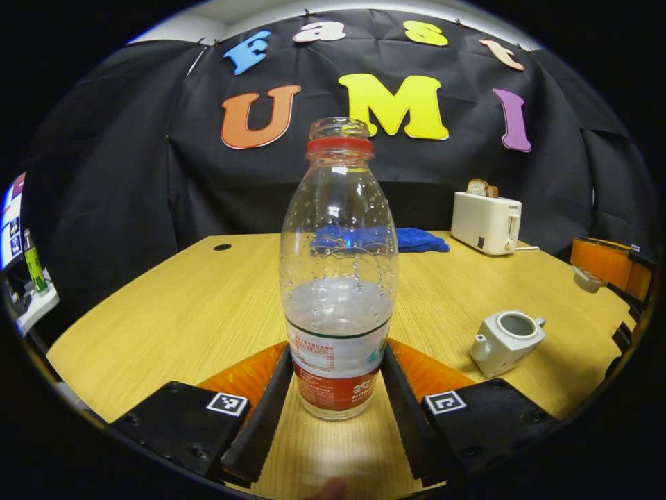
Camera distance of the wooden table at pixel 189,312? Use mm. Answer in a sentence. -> That's 272 millimetres.
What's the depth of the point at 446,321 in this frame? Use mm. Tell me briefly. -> Approximately 250 millimetres.
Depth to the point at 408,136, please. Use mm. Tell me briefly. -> 567 millimetres.
